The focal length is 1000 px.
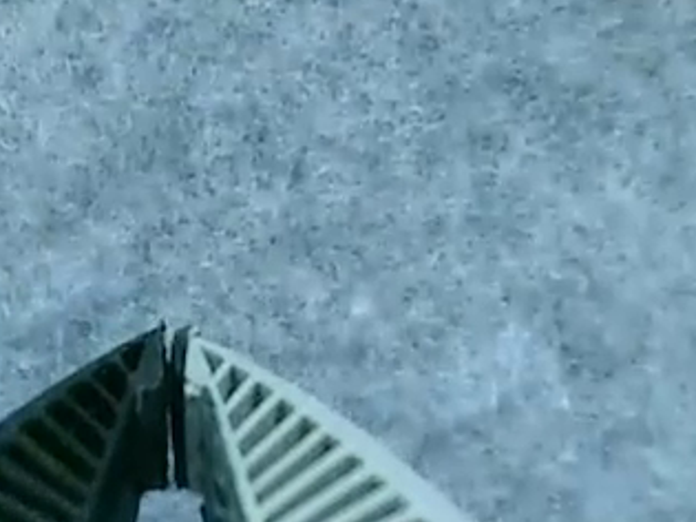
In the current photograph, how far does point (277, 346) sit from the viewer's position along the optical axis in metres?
0.130

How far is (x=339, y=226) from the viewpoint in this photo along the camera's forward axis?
130 millimetres

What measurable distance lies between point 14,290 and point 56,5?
4.0 cm

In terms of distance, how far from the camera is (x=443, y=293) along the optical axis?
0.422 ft

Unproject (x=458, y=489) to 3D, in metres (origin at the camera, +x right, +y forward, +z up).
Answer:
(0.014, 0.129, -0.028)

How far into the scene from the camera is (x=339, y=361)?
0.425 ft

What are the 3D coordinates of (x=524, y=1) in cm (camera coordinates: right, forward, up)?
(2.2, 12.8, 3.3)

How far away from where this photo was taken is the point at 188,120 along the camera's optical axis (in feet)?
0.431

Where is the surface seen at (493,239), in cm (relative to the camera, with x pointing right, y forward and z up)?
(1.8, 12.8, 0.3)

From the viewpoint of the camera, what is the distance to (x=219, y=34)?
0.430 ft

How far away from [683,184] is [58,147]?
0.263 feet

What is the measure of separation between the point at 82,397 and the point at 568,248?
0.062 meters

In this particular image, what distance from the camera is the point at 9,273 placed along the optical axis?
13.3 cm

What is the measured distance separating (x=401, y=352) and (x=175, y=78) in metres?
0.047

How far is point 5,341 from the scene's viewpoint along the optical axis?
133 mm

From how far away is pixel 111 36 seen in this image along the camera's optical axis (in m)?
0.132
